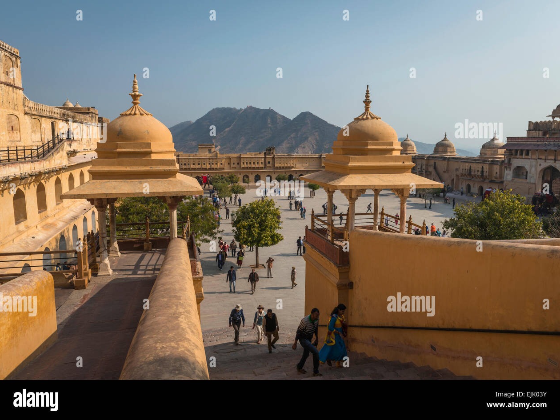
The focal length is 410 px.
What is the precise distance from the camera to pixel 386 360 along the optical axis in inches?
283

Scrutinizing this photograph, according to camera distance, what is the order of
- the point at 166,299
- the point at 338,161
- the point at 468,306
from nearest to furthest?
the point at 166,299, the point at 468,306, the point at 338,161

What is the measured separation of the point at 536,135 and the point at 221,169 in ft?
148

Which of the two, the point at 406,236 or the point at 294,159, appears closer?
the point at 406,236

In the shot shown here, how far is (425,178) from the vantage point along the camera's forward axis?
10672 mm

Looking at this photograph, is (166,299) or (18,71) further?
(18,71)

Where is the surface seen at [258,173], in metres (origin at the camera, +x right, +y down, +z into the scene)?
(-3.74, -6.31, 71.75)

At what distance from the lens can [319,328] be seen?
10.3 metres

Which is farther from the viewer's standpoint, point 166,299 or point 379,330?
point 379,330

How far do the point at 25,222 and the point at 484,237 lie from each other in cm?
1814

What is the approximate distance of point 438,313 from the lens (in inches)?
224

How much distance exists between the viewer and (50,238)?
53.7ft

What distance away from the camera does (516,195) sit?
1910 centimetres

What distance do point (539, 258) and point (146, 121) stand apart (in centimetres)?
807

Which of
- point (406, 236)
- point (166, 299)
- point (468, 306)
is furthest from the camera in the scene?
point (406, 236)

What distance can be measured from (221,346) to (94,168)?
5.83 meters

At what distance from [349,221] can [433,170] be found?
57323 millimetres

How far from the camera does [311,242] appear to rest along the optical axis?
10.8 m

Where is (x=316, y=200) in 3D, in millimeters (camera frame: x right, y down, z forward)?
(4277, -1159, 49032)

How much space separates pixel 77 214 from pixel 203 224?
6816 millimetres

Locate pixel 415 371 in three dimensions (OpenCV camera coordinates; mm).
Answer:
(1986, 2368, 6086)

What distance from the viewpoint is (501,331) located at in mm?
4762

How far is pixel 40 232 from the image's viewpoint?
1634 centimetres
